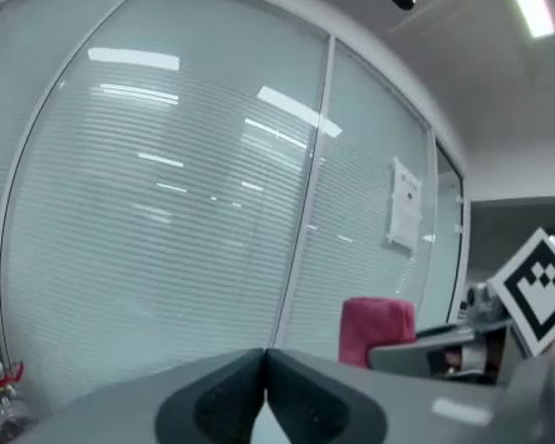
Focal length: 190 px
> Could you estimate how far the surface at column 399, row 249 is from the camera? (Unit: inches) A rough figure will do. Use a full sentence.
The camera sees the surface at column 399, row 249 at a depth of 43 in.
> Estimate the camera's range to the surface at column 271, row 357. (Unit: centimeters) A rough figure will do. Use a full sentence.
The range from the camera to the surface at column 271, row 357 is 8 cm.
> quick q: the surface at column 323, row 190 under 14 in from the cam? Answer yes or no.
no
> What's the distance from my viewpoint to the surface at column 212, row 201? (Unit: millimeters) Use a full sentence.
Relative to the camera, the surface at column 212, row 201 sits at a depth of 642 mm.
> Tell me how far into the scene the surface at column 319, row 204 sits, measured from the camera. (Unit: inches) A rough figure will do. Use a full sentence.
In this image, the depth of the surface at column 319, row 204 is roughly 33 in.
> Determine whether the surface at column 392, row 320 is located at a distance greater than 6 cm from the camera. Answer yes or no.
yes
